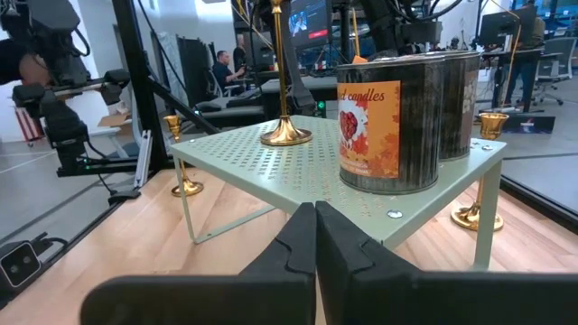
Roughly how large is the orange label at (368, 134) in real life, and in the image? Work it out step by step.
Real size ≈ 6.3 cm
Edges: (368, 83), (368, 175)
Size in the image = 175 - 83 = 92 px
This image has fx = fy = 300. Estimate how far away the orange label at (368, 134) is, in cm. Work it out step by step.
Distance from the camera = focal length * real size / size in the image = 300 * 6.3 / 92 = 20.5 cm
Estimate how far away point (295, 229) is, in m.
0.081
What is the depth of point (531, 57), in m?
3.633
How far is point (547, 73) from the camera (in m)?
4.162
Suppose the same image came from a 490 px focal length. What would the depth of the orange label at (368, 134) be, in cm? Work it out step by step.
Distance from the camera = focal length * real size / size in the image = 490 * 6.3 / 92 = 33.6 cm
